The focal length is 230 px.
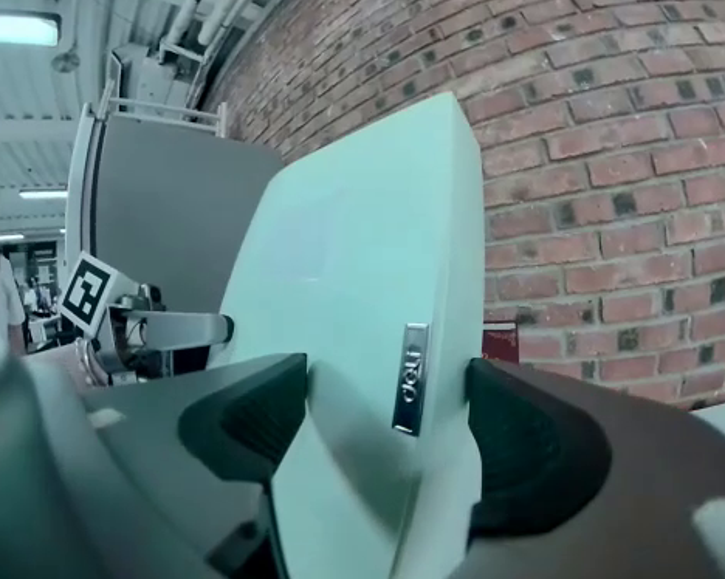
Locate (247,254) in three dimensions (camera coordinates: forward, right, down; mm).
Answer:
(168, -88, -24)

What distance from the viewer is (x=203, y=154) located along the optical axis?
46.1 centimetres

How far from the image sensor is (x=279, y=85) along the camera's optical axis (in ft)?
2.275

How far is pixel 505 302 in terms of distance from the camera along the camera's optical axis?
1.294 ft

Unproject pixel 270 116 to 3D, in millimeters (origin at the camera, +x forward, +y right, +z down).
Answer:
(759, -395, -679)

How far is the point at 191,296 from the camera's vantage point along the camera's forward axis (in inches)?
18.79

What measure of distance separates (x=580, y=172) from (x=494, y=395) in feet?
1.384

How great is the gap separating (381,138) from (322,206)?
0.050m

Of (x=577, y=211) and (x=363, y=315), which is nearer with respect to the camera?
(x=363, y=315)

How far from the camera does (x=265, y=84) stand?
75.5cm

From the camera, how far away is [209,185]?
487mm

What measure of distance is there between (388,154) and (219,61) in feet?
6.916

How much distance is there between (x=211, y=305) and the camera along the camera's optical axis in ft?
1.684

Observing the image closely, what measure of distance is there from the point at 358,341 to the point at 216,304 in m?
0.547

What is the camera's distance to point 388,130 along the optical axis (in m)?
0.105

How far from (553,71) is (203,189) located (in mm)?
784

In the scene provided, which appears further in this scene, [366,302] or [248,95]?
[248,95]

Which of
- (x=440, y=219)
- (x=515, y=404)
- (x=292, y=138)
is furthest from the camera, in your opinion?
(x=292, y=138)

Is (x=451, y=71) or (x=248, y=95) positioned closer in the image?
(x=451, y=71)

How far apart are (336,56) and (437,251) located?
2.639ft

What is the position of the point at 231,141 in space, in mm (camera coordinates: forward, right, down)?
(510, -366, -380)

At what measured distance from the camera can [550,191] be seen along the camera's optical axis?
0.295 meters

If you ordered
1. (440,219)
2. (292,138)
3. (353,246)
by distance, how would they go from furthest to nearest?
(292,138)
(353,246)
(440,219)
